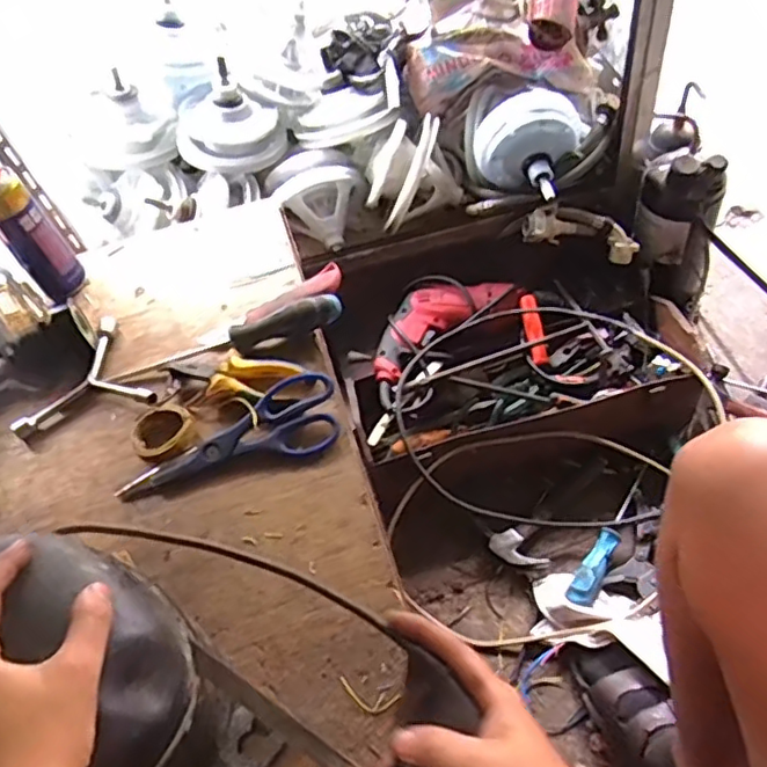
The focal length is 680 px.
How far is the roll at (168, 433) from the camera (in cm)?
63.7
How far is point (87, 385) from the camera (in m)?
0.666
